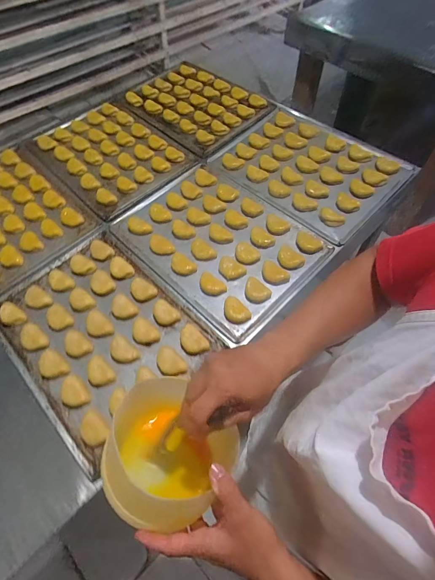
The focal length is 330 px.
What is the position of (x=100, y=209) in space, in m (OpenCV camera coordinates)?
(-0.304, -0.209, 0.852)

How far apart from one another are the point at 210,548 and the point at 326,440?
177 millimetres

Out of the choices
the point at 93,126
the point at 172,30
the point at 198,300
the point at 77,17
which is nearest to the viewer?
the point at 198,300

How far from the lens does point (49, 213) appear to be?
852 mm

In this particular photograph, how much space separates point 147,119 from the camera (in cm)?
104.7

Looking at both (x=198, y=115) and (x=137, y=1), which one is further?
(x=137, y=1)

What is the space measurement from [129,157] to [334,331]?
2.563ft

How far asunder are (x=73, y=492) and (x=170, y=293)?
39.6 cm

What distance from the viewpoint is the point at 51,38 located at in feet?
5.887

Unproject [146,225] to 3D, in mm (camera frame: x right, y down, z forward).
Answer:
(-176, -160, 808)

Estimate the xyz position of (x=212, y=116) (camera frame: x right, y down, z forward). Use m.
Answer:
(-0.015, -0.551, 1.037)

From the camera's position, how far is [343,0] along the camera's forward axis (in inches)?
61.79

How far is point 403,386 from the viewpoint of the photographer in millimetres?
262

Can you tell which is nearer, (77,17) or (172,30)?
(77,17)

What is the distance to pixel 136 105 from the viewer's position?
1.073 m

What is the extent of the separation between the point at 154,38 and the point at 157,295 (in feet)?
7.521

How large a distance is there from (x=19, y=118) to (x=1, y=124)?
118mm

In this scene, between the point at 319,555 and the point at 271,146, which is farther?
the point at 271,146

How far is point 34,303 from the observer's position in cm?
71.4

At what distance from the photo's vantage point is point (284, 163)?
2.933 ft

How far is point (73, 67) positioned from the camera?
203.9 centimetres

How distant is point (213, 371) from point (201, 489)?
0.677 feet

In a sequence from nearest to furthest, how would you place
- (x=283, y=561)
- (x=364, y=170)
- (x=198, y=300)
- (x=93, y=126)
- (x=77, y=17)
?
(x=283, y=561)
(x=198, y=300)
(x=364, y=170)
(x=93, y=126)
(x=77, y=17)
